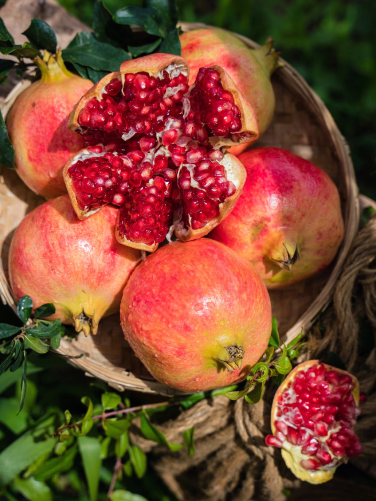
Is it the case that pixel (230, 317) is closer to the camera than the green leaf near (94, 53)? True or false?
True

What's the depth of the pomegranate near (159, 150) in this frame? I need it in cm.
Looks like 37.4 centimeters.

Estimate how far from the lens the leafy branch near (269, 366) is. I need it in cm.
The depth is 37.7 centimeters.

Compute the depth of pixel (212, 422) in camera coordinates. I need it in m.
0.431 meters, roughly.

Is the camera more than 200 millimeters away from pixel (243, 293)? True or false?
True

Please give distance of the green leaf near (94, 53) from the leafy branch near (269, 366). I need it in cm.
Around 22.4 centimeters.

